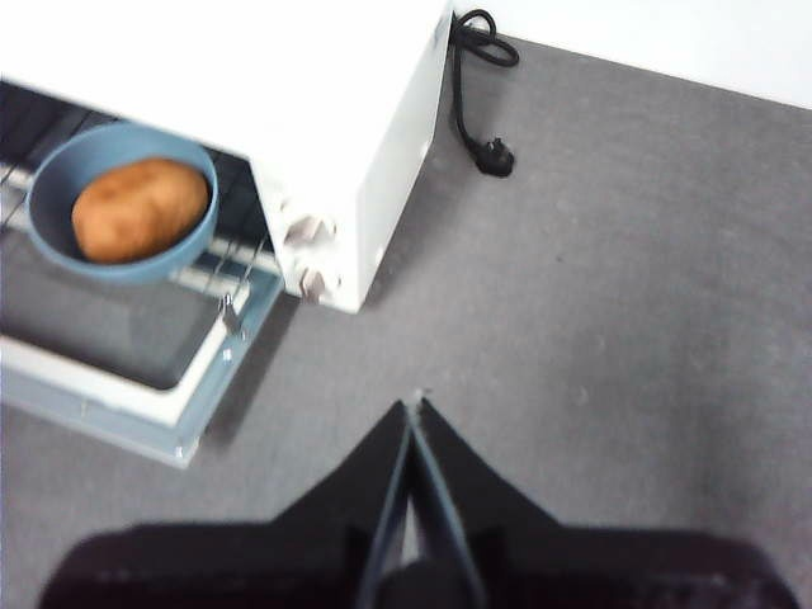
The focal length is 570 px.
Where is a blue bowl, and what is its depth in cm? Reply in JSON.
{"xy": [108, 146], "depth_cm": 39.6}
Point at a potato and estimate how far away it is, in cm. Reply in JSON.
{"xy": [142, 206], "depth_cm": 37.1}
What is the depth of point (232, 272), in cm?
47.4
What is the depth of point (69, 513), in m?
0.419
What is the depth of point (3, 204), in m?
0.515
